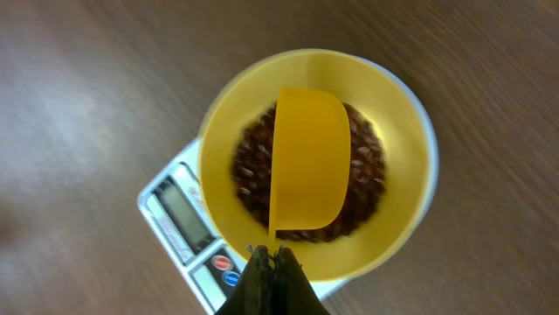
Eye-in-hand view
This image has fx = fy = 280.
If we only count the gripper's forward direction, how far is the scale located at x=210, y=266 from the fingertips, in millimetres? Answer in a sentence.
The axial distance from the jaws to the scale located at x=210, y=266 is 94 millimetres.
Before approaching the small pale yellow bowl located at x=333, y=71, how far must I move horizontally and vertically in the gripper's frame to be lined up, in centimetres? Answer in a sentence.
Aligning the claw with the small pale yellow bowl located at x=333, y=71 in gripper coordinates takes 3.1 centimetres to the right and 4.9 centimetres up.
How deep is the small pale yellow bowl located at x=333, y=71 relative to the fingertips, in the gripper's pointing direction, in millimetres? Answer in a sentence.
For the fingertips to be even with the small pale yellow bowl located at x=333, y=71, the arm must advance 91 millimetres.
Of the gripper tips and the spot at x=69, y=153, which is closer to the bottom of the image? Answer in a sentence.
The gripper tips are closer to the bottom edge than the spot at x=69, y=153.
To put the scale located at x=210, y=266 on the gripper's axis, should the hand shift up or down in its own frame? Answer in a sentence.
For pointing at the scale located at x=210, y=266, the required vertical shift in the tool frame is down.
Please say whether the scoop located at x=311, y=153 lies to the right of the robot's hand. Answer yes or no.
yes
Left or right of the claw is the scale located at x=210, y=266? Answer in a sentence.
Horizontally, the scale located at x=210, y=266 is offset from the gripper to the left.
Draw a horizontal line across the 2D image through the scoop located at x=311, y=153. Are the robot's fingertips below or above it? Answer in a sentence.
In the 2D image, the robot's fingertips are below the scoop located at x=311, y=153.
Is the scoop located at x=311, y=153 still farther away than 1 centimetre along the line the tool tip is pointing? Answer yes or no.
yes
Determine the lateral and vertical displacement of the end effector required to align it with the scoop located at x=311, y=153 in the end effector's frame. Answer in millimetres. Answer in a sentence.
In the gripper's own frame, pointing the fingers straight at the scoop located at x=311, y=153 calls for a shift of 12 millimetres to the right and 30 millimetres up.
